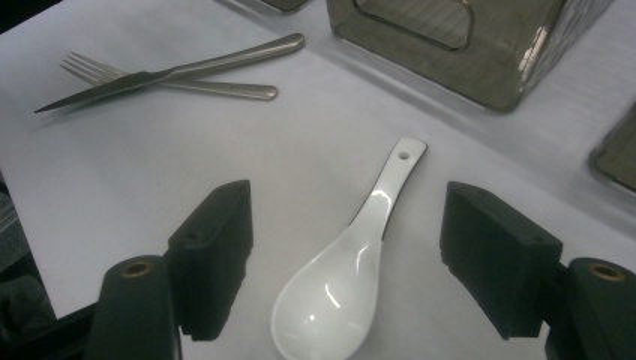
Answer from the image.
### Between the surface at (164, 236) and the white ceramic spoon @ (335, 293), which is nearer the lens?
the white ceramic spoon @ (335, 293)

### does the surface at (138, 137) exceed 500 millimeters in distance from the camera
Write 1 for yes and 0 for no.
0

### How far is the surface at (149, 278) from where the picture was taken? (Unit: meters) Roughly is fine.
about 0.06 meters

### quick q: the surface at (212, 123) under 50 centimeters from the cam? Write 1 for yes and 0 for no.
1

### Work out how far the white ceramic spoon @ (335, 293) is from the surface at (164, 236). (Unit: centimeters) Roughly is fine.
about 11 centimeters

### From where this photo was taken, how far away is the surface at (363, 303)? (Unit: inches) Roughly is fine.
about 6 inches

